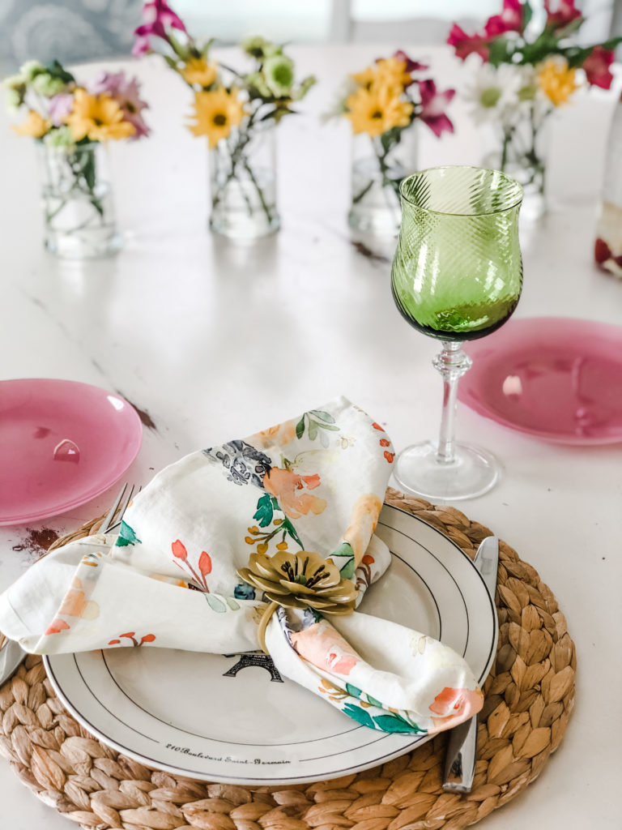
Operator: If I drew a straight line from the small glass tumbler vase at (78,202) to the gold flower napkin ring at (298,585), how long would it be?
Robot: Somewhere around 0.7 meters.
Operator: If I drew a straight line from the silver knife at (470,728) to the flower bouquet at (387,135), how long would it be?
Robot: Somewhere around 0.7 meters.
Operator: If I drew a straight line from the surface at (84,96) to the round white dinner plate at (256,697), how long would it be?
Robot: Somewhere around 0.7 meters.
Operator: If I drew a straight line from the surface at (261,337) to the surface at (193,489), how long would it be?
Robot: Somewhere around 0.4 meters.
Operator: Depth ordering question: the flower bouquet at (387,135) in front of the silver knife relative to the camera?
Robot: No
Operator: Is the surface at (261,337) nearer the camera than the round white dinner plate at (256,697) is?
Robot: No
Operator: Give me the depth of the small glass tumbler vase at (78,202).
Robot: Maybe 1.4 meters.
